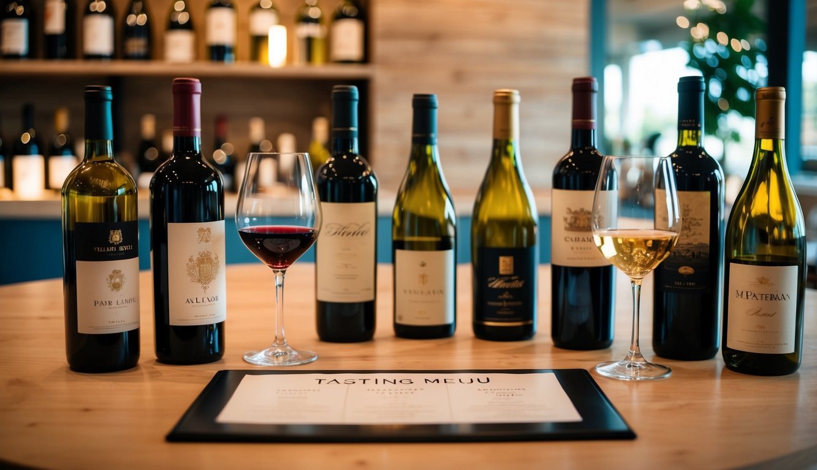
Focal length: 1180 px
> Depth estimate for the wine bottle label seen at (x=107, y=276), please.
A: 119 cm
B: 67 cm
A
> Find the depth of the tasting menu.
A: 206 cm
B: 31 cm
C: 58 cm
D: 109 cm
D
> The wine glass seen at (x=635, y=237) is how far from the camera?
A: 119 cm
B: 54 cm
A
